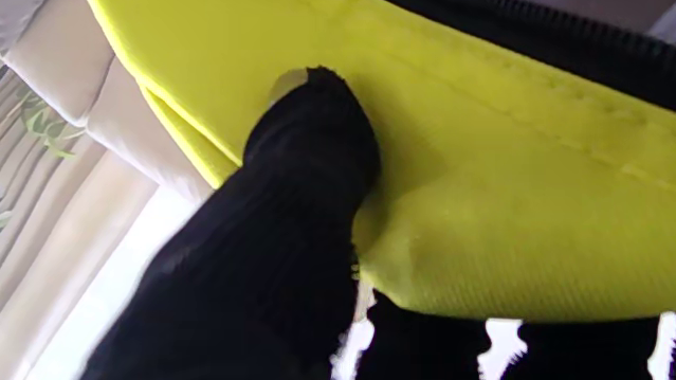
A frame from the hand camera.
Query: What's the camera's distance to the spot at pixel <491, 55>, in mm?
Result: ~93mm
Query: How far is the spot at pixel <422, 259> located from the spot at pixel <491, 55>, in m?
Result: ~0.040m
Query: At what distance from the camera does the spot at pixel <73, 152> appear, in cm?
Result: ~70.0cm
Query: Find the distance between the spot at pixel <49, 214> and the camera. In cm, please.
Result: ~69.9cm
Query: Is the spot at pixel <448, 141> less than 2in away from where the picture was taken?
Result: No
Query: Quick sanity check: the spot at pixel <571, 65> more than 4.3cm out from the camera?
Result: Yes
